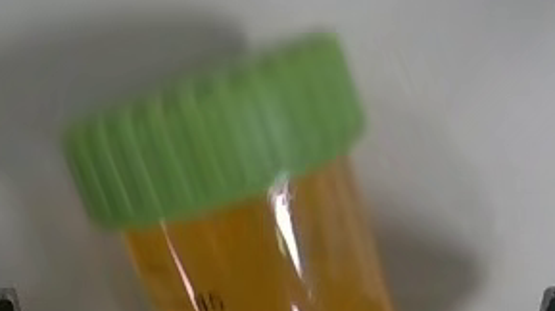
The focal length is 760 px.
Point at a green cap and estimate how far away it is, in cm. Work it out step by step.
Location: (216, 137)
Endpoints: (77, 187), (355, 86)
Apparent span = √((355 - 77)² + (187 - 86)²) = 296 px
True span ≈ 3.5 cm
Distance from the camera = focal length · true span / apparent span = 760 · 3.5 / 296 = 9.0 cm
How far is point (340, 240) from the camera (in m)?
0.09
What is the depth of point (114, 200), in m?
0.09
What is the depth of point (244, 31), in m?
0.10
